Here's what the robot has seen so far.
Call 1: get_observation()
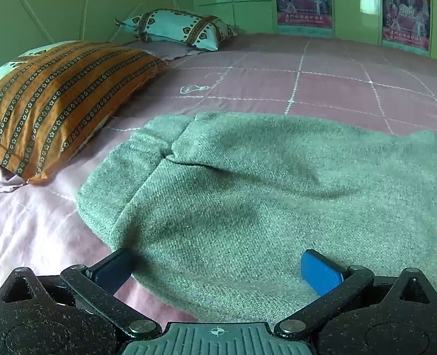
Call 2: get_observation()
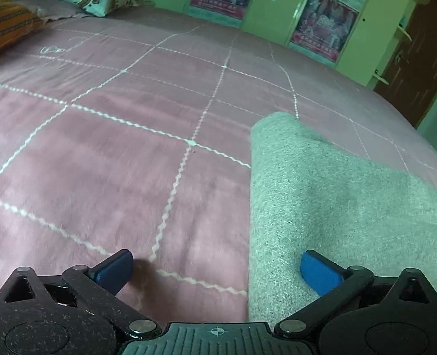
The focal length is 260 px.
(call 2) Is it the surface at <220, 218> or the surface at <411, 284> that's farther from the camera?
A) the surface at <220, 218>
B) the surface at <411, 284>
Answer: A)
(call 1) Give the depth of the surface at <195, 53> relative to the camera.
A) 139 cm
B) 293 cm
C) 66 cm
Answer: C)
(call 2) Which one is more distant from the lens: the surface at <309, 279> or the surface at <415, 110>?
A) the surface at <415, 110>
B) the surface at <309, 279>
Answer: A)
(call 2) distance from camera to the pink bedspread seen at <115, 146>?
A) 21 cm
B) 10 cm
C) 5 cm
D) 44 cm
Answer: A)
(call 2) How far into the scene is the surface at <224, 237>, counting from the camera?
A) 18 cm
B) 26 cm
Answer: A)
